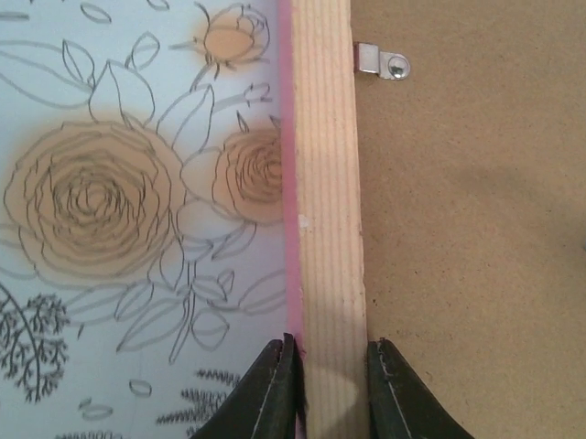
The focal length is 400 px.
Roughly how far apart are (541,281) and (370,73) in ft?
0.256

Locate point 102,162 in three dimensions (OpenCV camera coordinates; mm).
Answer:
(-47, -14, 101)

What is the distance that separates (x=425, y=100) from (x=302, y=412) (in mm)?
87

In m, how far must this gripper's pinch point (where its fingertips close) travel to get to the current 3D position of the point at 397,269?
0.029

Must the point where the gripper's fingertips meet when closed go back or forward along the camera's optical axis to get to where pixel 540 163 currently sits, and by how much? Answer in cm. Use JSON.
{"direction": "forward", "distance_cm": 2.0}

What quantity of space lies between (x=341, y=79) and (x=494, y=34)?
0.194 ft

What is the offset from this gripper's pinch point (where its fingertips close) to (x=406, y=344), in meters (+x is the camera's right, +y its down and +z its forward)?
(0.021, -0.001, 0.008)

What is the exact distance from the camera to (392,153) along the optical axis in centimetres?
10.7

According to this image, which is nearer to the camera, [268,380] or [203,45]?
[268,380]

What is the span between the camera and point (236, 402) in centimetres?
6.3

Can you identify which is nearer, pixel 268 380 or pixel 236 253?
pixel 268 380

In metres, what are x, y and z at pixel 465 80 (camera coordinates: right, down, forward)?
(0.051, -0.041, 0.113)

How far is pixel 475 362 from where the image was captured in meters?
0.105

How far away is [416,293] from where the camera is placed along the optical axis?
0.104 metres

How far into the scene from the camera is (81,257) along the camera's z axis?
0.098 metres

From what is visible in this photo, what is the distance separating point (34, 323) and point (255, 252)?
0.173 ft

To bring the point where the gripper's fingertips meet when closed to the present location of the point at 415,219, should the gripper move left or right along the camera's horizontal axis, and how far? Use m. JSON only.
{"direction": "right", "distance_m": 0.024}

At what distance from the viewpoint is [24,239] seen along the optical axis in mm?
96

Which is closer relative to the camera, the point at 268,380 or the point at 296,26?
the point at 268,380

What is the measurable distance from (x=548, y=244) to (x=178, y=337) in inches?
4.24

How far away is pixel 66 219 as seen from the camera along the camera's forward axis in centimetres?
9.8

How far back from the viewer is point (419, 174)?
107mm

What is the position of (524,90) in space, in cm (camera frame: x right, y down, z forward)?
(7.1, -4.0, 11.6)

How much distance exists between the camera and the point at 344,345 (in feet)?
0.287
